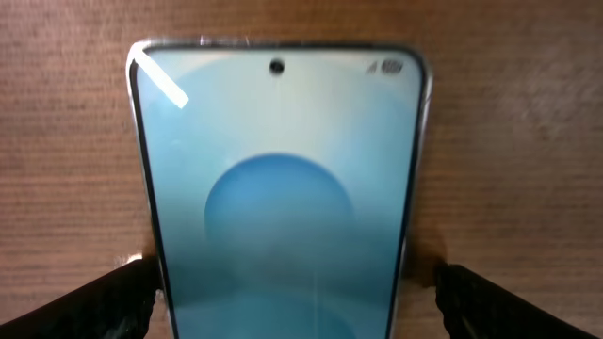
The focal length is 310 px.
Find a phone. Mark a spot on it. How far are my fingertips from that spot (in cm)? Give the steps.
Where the fingertips would meet: pixel (299, 278), depth: about 9.5 cm
Phone: pixel (279, 123), depth: about 7.6 cm
Ahead = object depth - fingertip depth = 7.6 - 9.5 = -1.9 cm
Right of the fingertips: about -0.5 cm
Down from the fingertips: about -4.5 cm
Distance = sqrt(ahead^2 + right^2 + down^2) = sqrt((-1.9)^2 + (-0.5)^2 + (-4.5)^2) = 4.9 cm
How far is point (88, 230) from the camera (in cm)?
9.3
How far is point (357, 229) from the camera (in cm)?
8.5
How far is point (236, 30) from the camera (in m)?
0.076
